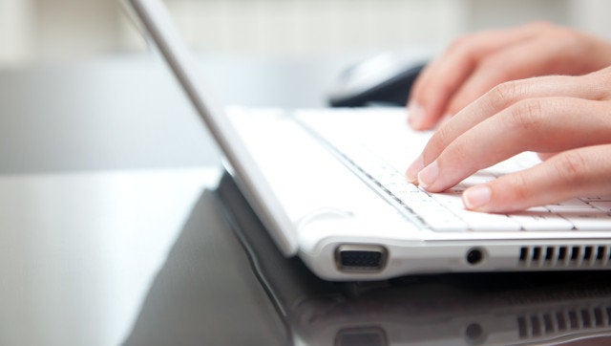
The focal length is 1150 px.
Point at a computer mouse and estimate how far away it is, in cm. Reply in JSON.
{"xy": [377, 80], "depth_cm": 76.8}
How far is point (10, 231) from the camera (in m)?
0.458
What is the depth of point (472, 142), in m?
0.433
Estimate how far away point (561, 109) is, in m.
0.434
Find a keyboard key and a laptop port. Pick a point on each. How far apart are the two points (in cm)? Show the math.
Keyboard key: at (540, 221), depth ~ 39.7 cm
Laptop port: at (360, 258), depth ~ 38.0 cm
Gap in the image plane ~ 6.4 cm
Depth gap = 39.7 - 38.0 = 1.7 cm
Distance = sqrt(gap in the image plane**2 + depth gap**2) = sqrt(6.4**2 + 1.7**2) = 6.6 cm
